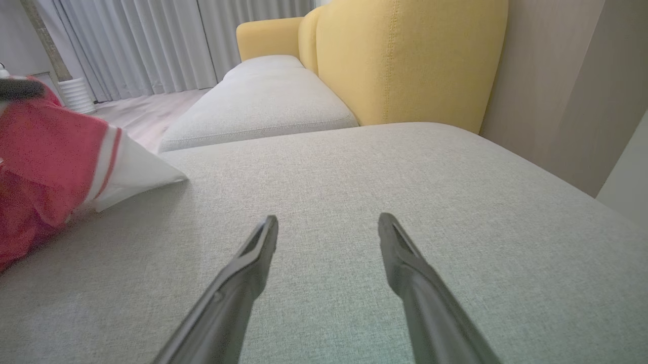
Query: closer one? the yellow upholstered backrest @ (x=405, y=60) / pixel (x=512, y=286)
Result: pixel (x=512, y=286)
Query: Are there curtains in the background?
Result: Yes, there are.
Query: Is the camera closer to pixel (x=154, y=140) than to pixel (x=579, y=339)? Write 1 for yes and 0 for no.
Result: 0
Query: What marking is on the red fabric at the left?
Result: It has a white stripe running across it near its edge.
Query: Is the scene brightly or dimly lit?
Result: Brightly lit
